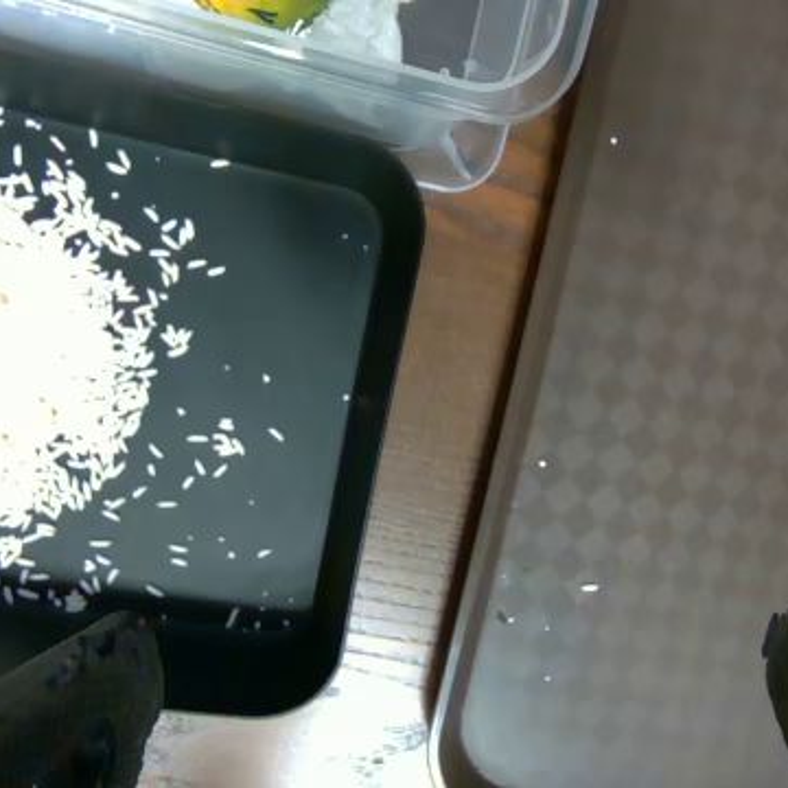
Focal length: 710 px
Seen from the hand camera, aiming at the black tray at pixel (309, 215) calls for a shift up.
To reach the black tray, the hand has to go left.
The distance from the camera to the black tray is 25 centimeters.
